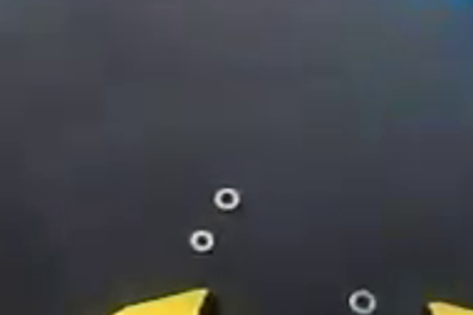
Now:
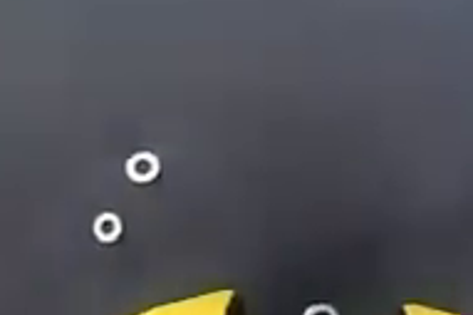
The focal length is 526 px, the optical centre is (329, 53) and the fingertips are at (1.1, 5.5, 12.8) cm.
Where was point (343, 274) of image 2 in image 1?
[371, 277]
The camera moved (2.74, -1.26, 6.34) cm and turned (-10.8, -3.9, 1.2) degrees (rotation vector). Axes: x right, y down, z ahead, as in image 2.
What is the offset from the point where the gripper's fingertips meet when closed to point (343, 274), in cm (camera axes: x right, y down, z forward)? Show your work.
Same point in image 1: (371, 277)
Lens distortion: significant, but it mostly cancels in the depth
Without the rotation = (371, 277) rotated by (10.8, 3.9, -1.2) degrees = (407, 167)
Parallax in y = 167 - 274 = -107 px
Pixels from centre = 167 - 53 = 114 px
Depth = (focal length × move down - pixels from centre × move ahead) / parallax = (526 × (-1.26) - 114 × 6.34) / (-107) = (-662.76 - 722.76) / (-107) = -1385.52 / (-107) = 12.9 cm
Right of the camera ≈ 0.3 cm
Down from the camera ≈ 5.8 cm
Offset = (right, down, depth) - fingertips = (0.3, 5.8, 12.9) - (1.1, 5.5, 12.8) = (-0.8, 0.3, 0.1) cm
Is that point where the fingertips would close? yes
